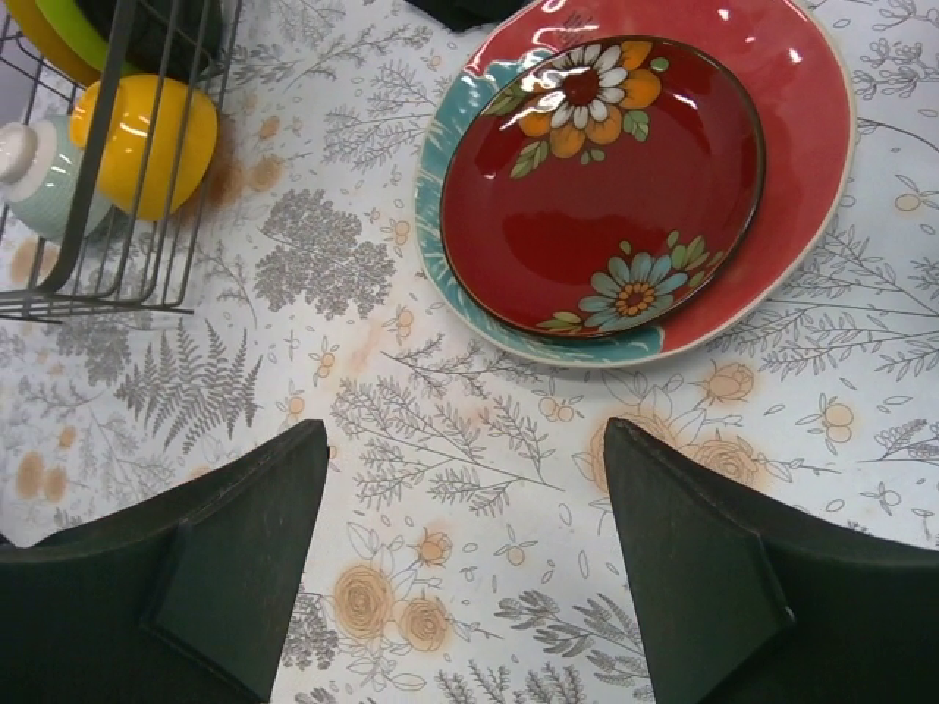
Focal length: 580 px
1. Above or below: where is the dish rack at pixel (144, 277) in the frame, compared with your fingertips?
Above.
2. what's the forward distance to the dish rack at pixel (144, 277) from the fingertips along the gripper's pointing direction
242 millimetres.
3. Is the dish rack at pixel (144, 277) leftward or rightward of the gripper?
Left.
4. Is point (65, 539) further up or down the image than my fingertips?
Down.
